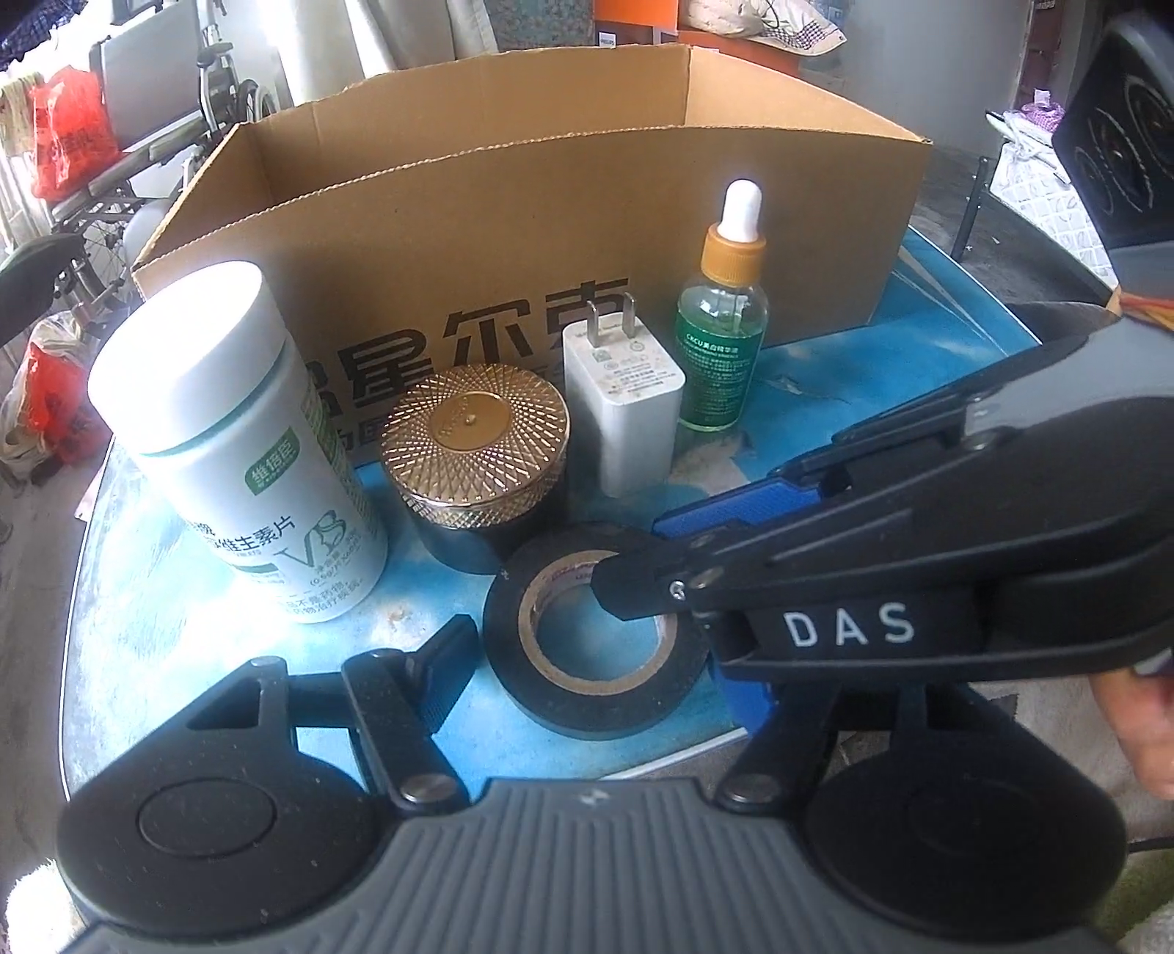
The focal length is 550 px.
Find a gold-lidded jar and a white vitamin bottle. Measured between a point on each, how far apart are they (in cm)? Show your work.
Gold-lidded jar: at (478, 454), depth: about 15.3 cm
White vitamin bottle: at (241, 448), depth: about 10.6 cm
Offset in the image plane: about 4.7 cm
Depth offset = 15.3 - 10.6 = 4.7 cm
Distance = sqrt(offset in the image plane^2 + depth offset^2) = sqrt(4.7^2 + 4.7^2) = 6.6 cm
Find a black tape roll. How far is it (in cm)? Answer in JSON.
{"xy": [588, 661], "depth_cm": 16.0}
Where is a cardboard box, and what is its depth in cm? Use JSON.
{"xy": [513, 205], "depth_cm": 14.6}
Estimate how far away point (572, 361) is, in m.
0.177
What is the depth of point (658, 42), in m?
1.026
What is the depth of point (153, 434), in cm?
8.9
